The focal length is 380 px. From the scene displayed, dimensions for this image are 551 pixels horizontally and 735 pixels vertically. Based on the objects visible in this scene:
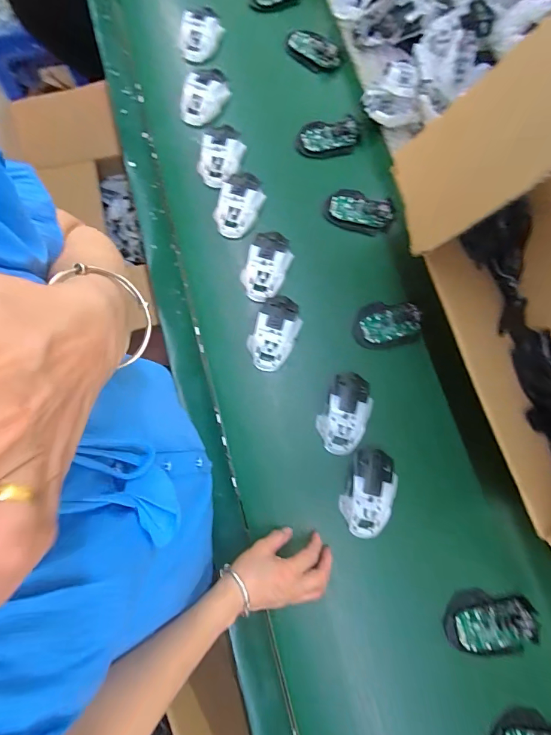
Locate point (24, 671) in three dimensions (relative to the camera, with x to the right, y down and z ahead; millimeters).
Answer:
(-100, 120, 151)

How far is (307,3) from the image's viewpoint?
731 millimetres

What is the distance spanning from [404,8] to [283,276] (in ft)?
1.776

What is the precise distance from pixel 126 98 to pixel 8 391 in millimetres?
767

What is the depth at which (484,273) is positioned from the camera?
57.9 cm

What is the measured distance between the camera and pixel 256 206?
619mm

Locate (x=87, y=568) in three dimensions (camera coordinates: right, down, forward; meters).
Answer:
(-0.091, 0.097, 0.184)

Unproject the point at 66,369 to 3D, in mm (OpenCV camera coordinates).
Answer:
(-84, 1, 153)

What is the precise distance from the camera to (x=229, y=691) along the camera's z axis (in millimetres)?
575

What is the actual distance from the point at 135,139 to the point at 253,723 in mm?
883

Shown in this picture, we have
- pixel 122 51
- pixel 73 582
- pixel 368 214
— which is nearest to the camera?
pixel 73 582

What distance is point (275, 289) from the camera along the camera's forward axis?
59.0 centimetres

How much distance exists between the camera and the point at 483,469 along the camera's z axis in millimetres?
582

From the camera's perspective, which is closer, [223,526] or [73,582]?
[73,582]

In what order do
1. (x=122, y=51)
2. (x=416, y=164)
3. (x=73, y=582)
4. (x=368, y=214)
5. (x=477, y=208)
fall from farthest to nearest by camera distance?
(x=122, y=51)
(x=368, y=214)
(x=416, y=164)
(x=477, y=208)
(x=73, y=582)

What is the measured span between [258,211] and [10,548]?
612mm

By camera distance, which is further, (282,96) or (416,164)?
(282,96)

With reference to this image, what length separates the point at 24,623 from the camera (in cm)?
15.5

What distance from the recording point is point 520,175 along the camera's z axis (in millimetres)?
358

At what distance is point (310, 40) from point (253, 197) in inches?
14.39

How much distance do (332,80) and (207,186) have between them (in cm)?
31.8

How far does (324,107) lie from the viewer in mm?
672
